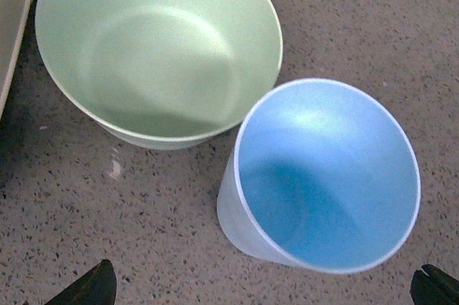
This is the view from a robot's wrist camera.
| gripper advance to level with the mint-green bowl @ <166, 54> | 16.0 cm. |
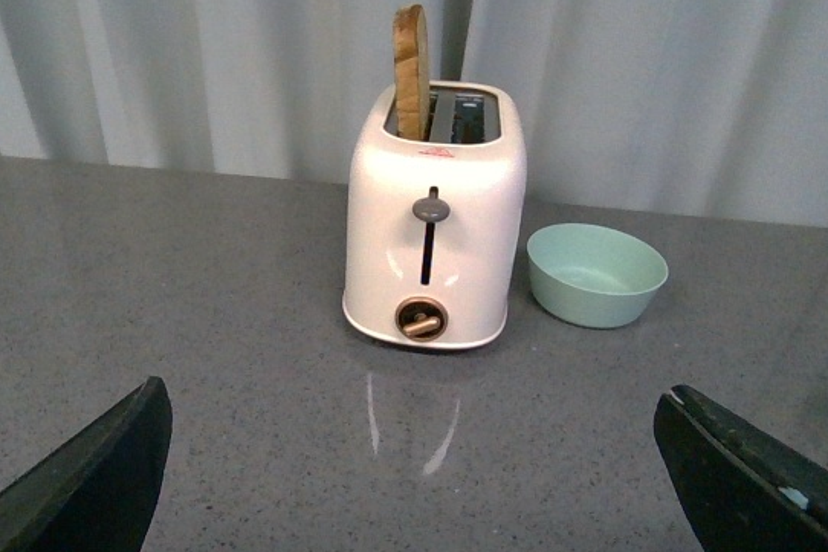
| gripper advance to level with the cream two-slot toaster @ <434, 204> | 28.0 cm. |
